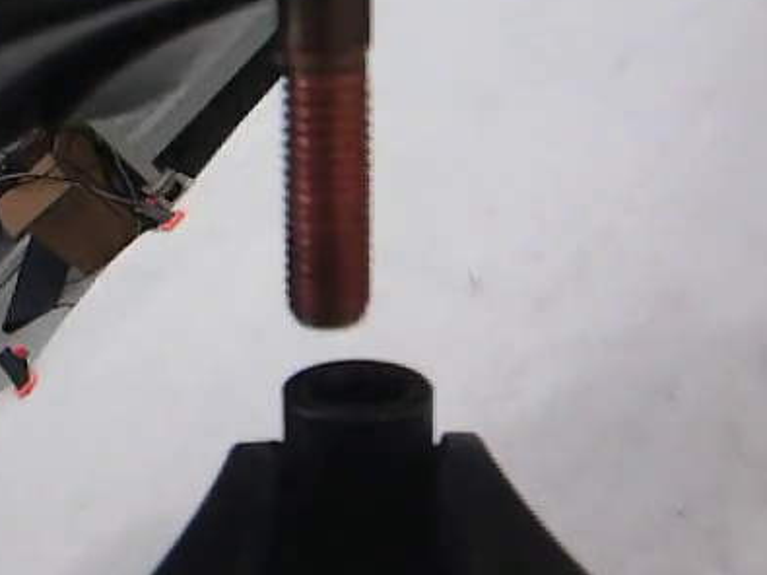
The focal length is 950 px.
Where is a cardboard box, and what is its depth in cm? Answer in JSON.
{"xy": [53, 202], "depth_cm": 226.5}
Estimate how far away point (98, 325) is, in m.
0.660
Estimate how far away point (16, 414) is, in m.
0.640
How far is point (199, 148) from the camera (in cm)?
257.7
